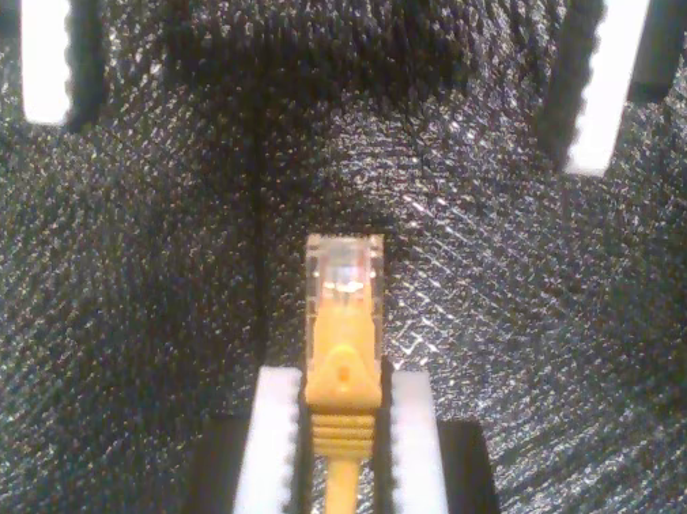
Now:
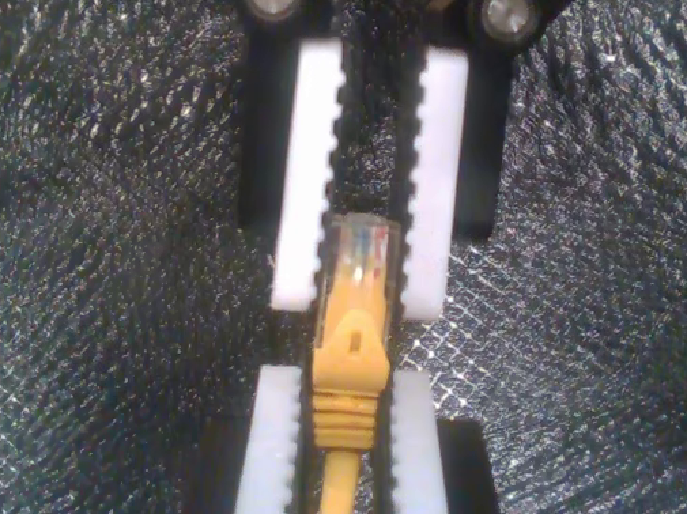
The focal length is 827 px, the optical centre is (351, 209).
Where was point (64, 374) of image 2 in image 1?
[41, 331]
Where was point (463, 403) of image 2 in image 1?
[432, 349]
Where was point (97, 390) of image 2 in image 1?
[74, 346]
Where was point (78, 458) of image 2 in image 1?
[56, 413]
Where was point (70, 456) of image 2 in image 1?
[48, 411]
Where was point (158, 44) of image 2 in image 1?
[126, 1]
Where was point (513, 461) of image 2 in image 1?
[481, 403]
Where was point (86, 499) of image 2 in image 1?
[65, 453]
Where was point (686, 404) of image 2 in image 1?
[645, 345]
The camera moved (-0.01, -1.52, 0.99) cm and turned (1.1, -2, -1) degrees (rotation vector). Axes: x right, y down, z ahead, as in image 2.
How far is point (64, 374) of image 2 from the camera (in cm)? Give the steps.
Same point in image 1: (41, 331)
Lens distortion: small
Without the rotation = (41, 331) rotated by (-1.1, 2, 1) degrees = (70, 341)
Shift in y = 341 - 374 = -33 px
Pixels from centre = 341 - 209 = 132 px
Depth = (focal length * move down - pixels from centre * move ahead) / shift = (827 * (-1.52) - 132 * 0.99) / (-33) = (-1257.04 - 130.68) / (-33) = -1387.72 / (-33) = 42.1 cm
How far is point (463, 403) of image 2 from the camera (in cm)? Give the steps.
Same point in image 1: (432, 349)
Lens distortion: small
Without the rotation = (432, 349) rotated by (-1.1, 2, 1) degrees = (459, 368)
Shift in y = 368 - 403 = -35 px
Pixels from centre = 368 - 209 = 159 px
Depth = (focal length * move down - pixels from centre * move ahead) / shift = (827 * (-1.52) - 159 * 0.99) / (-35) = (-1257.04 - 157.41) / (-35) = -1414.45 / (-35) = 40.4 cm
